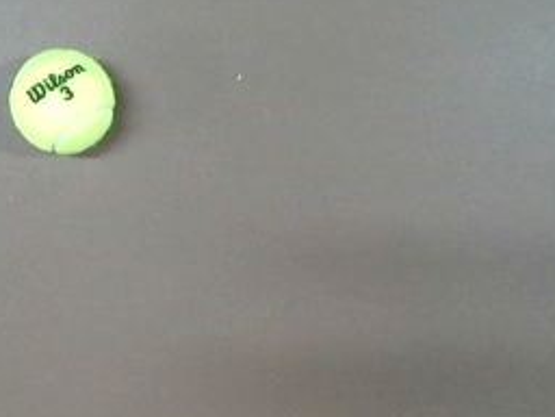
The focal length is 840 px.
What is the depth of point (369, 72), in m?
0.594
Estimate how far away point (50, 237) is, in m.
0.611
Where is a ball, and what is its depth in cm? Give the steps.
Pixel: (59, 103)
Edge pixels: (62, 48), (62, 155)
Apparent size = 155 − 48 = 107 px
True size ≈ 6.8 cm
Distance from the camera = focal length × true size / apparent size = 840 × 6.8 / 107 = 53.4 cm
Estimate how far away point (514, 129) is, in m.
0.601
